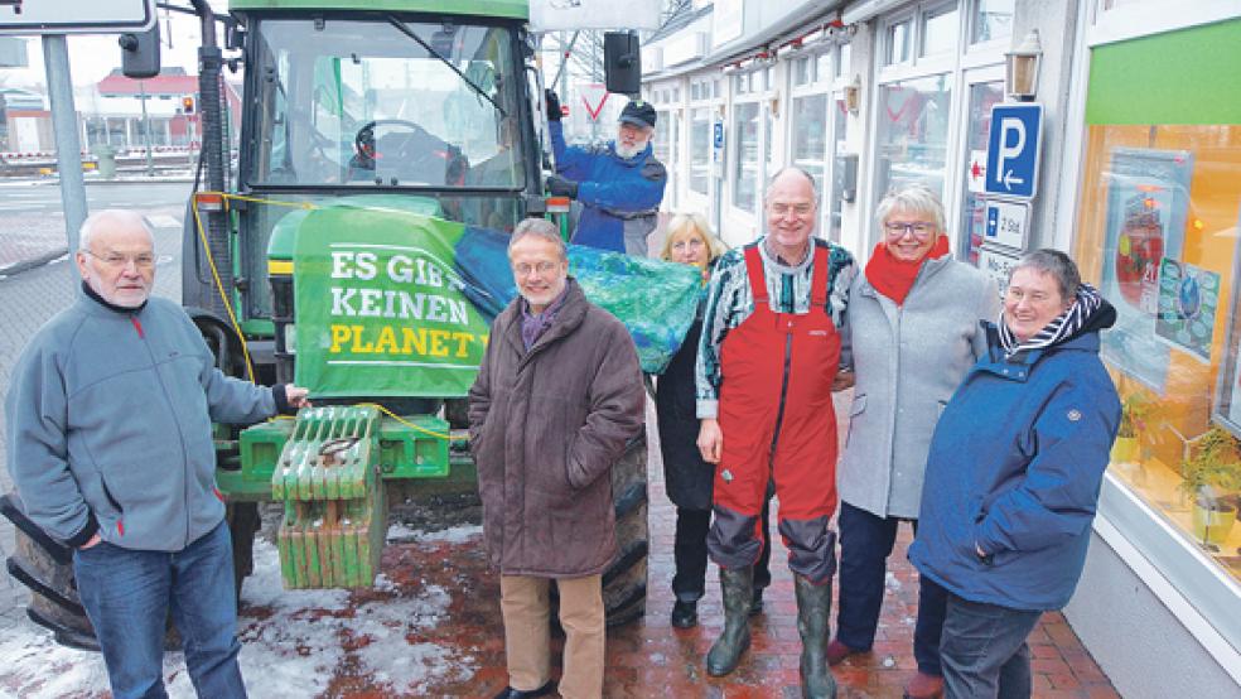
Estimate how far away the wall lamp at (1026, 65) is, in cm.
459.4
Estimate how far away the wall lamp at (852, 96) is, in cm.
889.8
